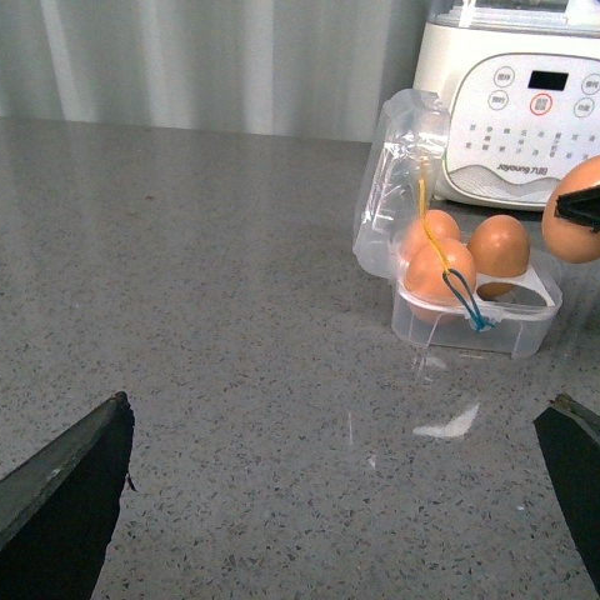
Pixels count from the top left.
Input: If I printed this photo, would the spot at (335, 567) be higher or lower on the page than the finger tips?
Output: lower
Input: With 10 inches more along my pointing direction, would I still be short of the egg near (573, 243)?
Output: no
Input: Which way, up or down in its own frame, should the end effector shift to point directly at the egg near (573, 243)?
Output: down
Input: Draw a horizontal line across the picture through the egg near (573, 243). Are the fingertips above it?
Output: no
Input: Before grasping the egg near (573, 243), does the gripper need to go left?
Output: no
